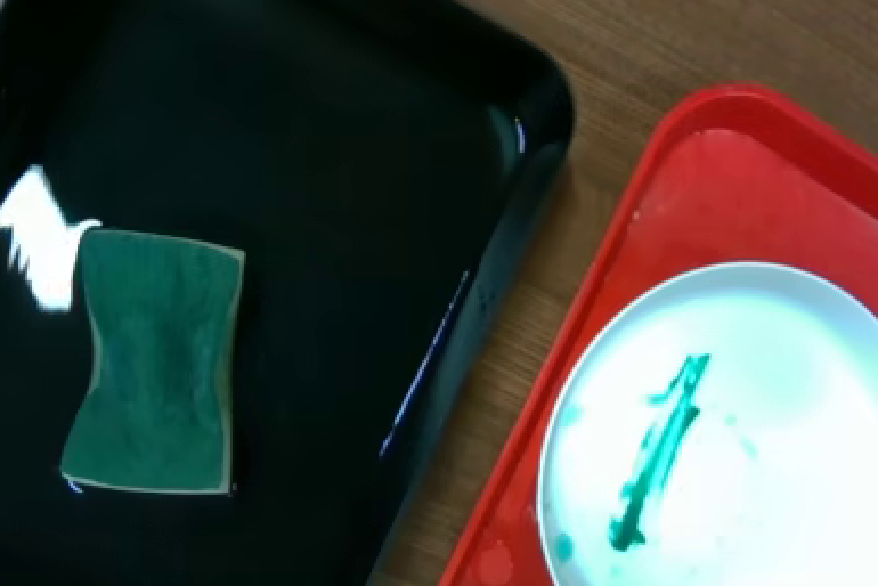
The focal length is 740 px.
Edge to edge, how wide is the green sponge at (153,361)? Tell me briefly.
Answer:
4.7 centimeters
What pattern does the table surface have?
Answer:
Brown wood grain
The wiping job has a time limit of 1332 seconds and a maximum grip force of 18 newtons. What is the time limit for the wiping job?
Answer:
The time limit for the wiping job is 1332 seconds.
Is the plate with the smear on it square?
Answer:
No, the plate with the smear on it is round.
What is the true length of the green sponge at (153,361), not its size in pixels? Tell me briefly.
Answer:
Around 8.7 centimeters long.
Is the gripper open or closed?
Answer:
No gripper is visible
